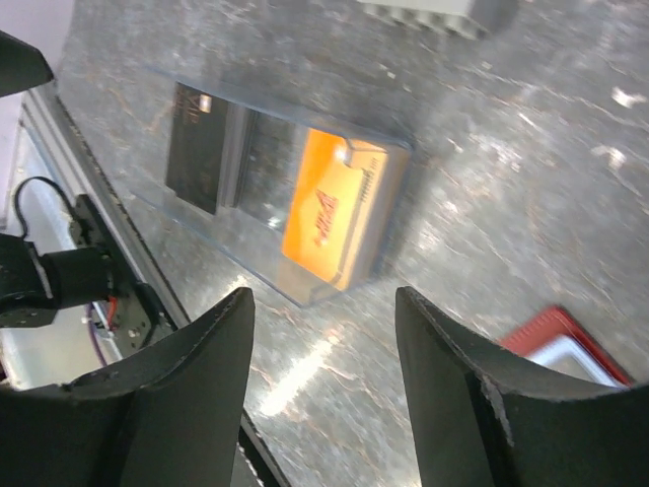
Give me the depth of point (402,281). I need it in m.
That's 0.266 meters.
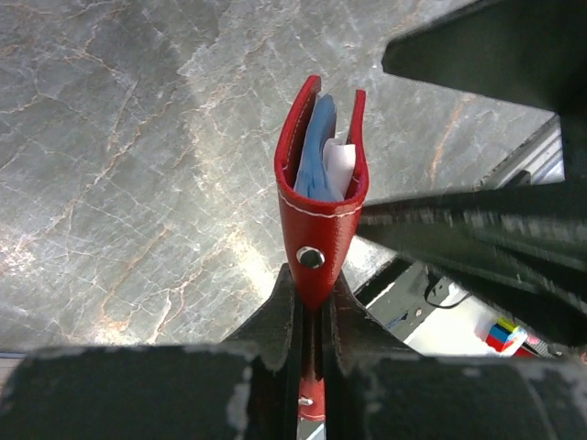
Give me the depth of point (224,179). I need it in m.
That's 0.243 meters.
